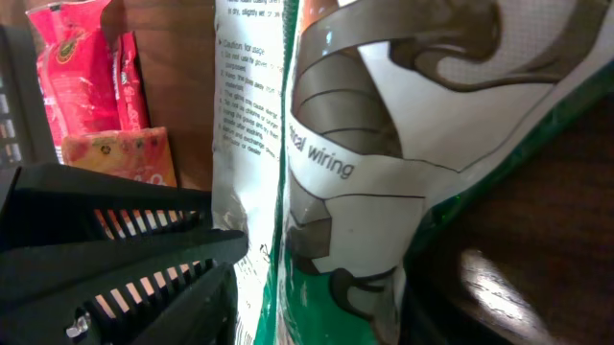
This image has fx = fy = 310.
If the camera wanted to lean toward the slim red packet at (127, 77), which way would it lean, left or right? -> Left.
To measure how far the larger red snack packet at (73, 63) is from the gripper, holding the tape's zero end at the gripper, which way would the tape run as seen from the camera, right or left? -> Left.
